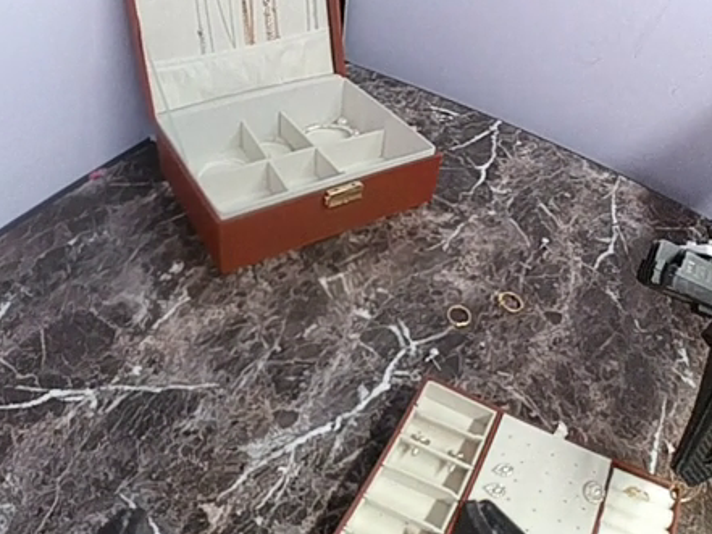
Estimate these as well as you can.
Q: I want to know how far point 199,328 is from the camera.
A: 0.420 m
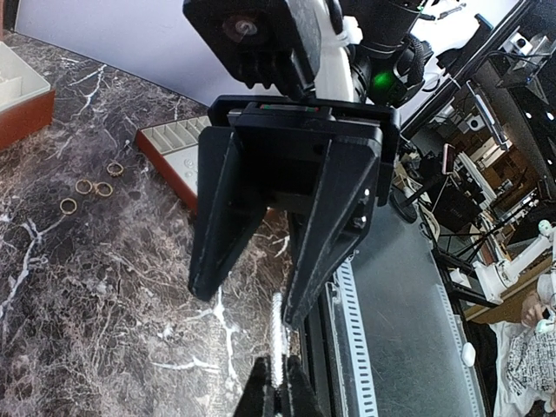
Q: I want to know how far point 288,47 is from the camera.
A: 0.094 m
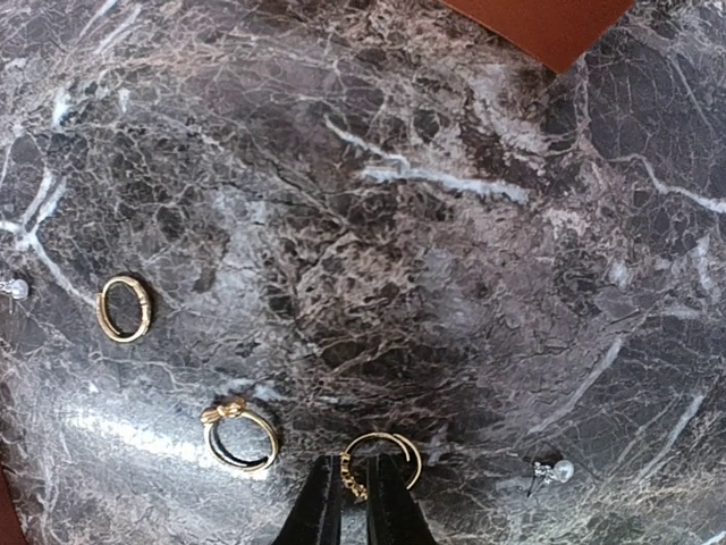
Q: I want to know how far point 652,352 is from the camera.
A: 0.100 m
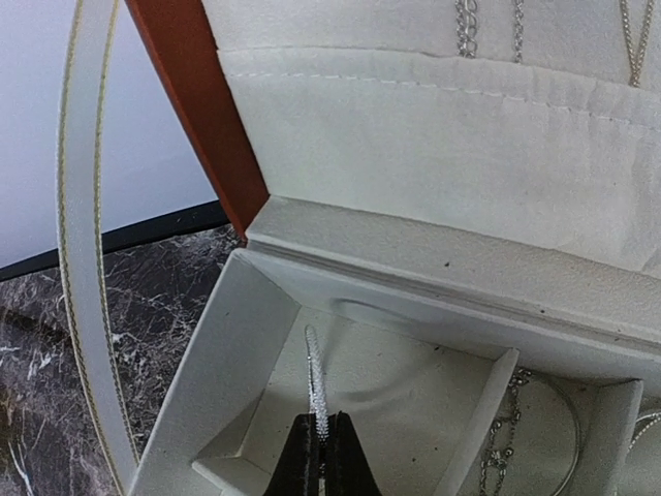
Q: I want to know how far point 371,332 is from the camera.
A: 0.143 m
